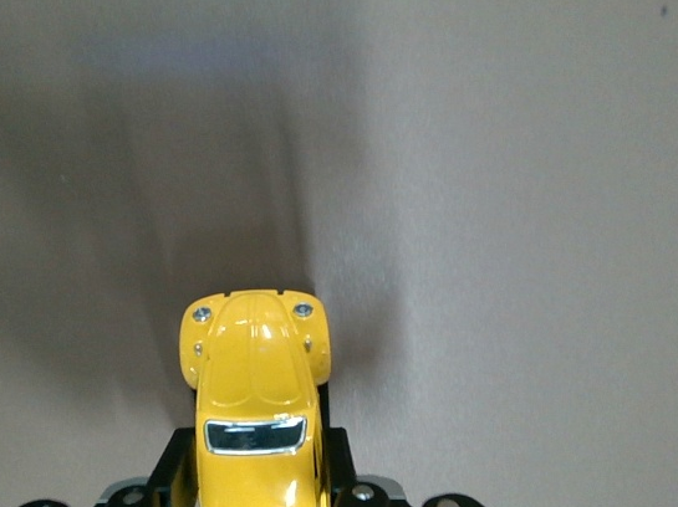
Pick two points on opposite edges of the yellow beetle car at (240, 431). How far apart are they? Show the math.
Physical size ≈ 3.3 cm
Edge pixels: (195, 433), (321, 428)
Apparent size = √((321 - 195)² + (433 - 428)²) = 126 px
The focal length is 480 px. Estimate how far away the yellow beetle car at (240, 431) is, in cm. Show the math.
Depth = focal length · physical size / apparent size = 480 · 3.3 / 126 = 12.6 cm
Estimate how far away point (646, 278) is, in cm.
15.9
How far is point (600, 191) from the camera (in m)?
0.153
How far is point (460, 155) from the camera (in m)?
0.149
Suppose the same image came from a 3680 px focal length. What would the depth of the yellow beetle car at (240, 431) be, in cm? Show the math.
Depth = focal length · physical size / apparent size = 3680 · 3.3 / 126 = 96.4 cm
